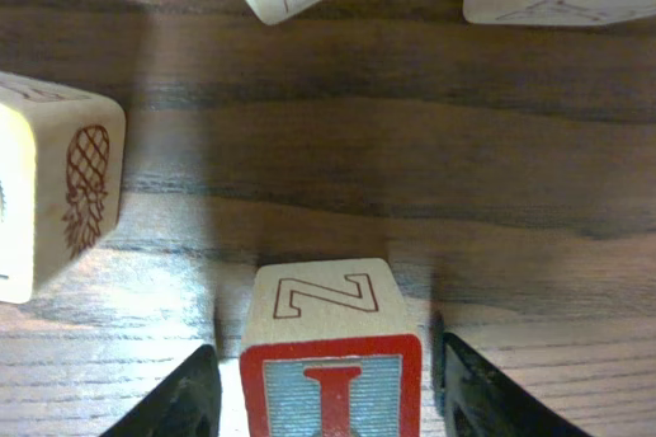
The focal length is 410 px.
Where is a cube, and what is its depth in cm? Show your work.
Position in the image: (331, 344)
Endpoints: (241, 358), (420, 358)
Size in pixels = 420 − 241 = 179 px
True size ≈ 2.9 cm
Distance from the camera = focal length × true size ÷ size in pixels = 410 × 2.9 ÷ 179 = 6.6 cm
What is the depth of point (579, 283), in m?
0.098
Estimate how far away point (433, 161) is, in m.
0.087
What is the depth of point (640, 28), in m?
0.080
